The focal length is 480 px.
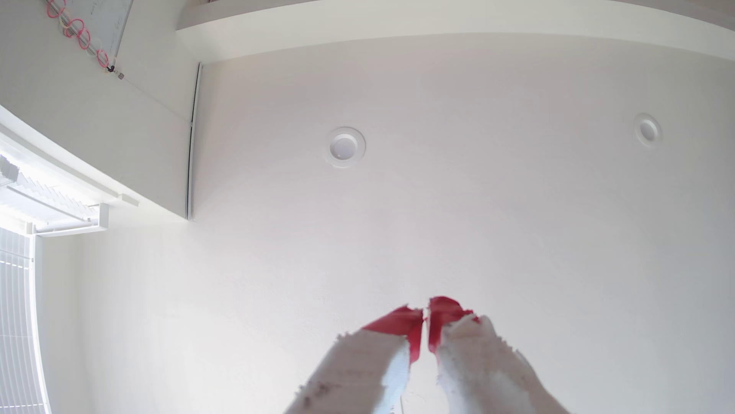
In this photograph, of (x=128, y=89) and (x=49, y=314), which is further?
(x=49, y=314)

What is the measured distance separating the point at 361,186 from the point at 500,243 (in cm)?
25.7

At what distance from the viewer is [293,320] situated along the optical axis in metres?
0.780

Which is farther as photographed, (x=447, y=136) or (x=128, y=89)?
(x=447, y=136)

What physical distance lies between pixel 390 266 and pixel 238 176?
32.9 cm

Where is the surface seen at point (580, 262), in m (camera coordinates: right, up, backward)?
(0.334, -0.079, -0.751)

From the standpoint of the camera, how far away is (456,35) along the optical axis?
0.856m

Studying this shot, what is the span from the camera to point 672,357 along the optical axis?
0.696 m

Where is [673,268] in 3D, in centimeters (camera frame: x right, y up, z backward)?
(54.2, -9.8, -72.8)

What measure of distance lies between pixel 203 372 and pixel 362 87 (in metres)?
0.615

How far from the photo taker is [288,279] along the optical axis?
795 millimetres

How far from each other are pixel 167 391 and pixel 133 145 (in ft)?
1.569

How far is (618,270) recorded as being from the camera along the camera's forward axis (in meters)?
0.741

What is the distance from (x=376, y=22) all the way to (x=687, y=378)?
0.931 meters

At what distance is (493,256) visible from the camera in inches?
30.25

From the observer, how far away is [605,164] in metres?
0.779

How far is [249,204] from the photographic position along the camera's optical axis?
83.1 cm

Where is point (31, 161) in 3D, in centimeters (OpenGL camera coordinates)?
(-53.4, 8.2, -50.1)

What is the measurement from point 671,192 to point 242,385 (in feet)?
2.894

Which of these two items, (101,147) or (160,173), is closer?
(101,147)

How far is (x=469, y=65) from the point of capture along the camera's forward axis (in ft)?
2.759
